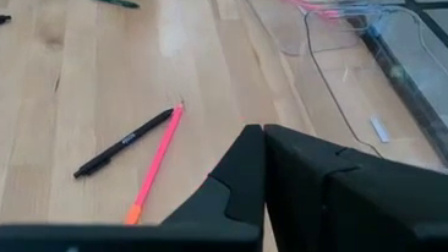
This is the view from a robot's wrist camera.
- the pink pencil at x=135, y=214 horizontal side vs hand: left
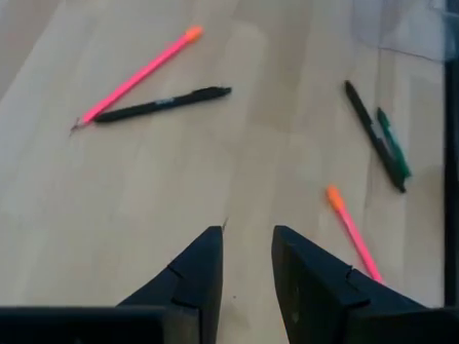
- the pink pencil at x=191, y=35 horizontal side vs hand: left
